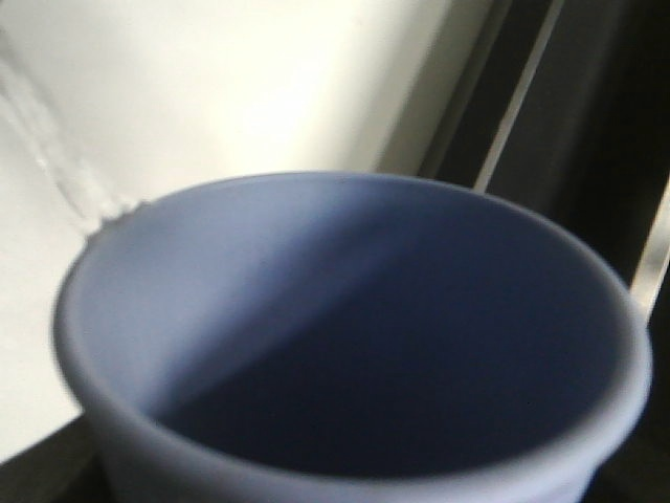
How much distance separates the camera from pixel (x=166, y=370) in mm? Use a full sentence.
Relative to the camera, pixel (x=166, y=370) sits at a depth of 107 millimetres.

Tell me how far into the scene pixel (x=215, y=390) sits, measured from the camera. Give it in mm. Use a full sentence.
Relative to the camera, pixel (x=215, y=390) sits at a depth of 122 millimetres.

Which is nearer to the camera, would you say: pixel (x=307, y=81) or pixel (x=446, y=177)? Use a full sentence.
Checking pixel (x=307, y=81) against pixel (x=446, y=177), the one with less depth is pixel (x=446, y=177).

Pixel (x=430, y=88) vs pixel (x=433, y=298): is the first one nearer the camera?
No

